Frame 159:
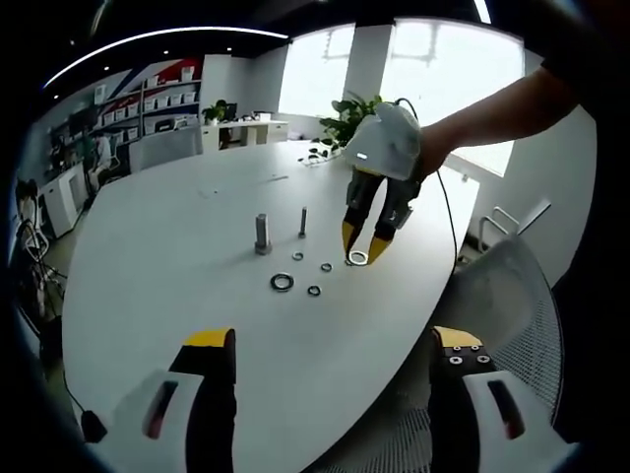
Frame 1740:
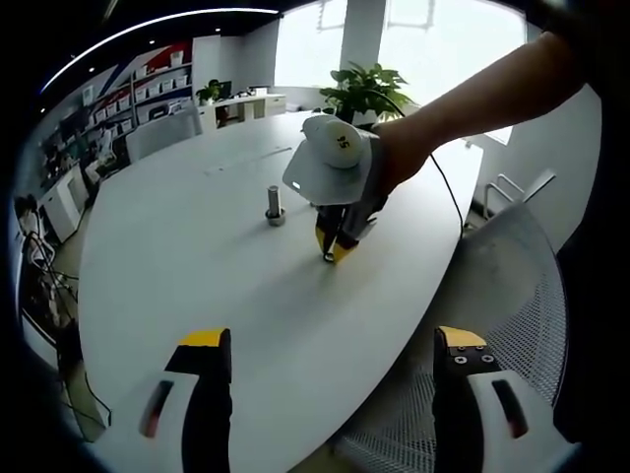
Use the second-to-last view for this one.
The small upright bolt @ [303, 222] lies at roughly 0.381 meters from the camera.
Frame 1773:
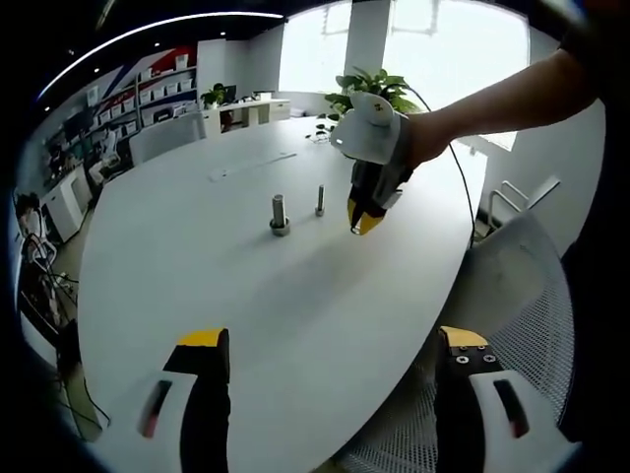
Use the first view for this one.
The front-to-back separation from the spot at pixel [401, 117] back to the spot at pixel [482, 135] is 0.047 meters.
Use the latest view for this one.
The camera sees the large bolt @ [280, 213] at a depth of 0.316 meters.
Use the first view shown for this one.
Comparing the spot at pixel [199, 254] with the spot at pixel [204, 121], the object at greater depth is the spot at pixel [204, 121].
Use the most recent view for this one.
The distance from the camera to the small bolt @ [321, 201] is 0.374 meters.
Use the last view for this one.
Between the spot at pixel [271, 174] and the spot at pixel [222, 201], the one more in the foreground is the spot at pixel [222, 201].
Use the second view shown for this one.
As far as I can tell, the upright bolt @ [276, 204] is 0.325 meters from the camera.
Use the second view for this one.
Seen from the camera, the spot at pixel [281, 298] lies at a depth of 0.248 meters.
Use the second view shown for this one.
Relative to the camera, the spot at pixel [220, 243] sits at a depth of 0.305 meters.
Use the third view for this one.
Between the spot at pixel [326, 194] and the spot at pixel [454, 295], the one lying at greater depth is the spot at pixel [326, 194].
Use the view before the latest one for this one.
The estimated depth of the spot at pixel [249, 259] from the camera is 0.288 meters.
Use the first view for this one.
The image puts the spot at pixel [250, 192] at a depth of 0.539 meters.
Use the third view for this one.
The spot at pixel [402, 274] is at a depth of 0.295 meters.
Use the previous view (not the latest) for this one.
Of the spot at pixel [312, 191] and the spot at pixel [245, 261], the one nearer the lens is the spot at pixel [312, 191].
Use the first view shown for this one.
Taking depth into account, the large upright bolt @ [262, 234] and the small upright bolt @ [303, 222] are 0.087 meters apart.
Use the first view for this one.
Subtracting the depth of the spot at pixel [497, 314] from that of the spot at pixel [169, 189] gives 0.310 meters.
